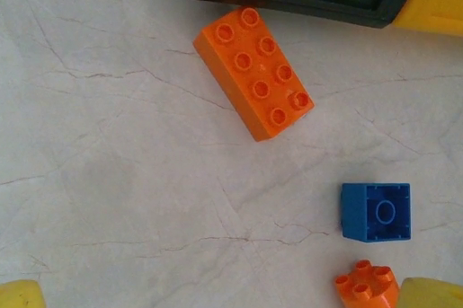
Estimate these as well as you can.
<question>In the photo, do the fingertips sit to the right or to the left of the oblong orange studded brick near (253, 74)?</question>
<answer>left</answer>
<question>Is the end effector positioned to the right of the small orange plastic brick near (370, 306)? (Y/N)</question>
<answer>N</answer>
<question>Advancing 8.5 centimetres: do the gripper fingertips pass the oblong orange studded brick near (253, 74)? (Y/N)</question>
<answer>N</answer>
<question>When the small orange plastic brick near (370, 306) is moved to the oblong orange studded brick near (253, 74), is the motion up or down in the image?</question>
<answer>up</answer>
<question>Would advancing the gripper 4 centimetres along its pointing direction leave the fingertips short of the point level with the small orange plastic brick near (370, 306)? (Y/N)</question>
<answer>Y</answer>
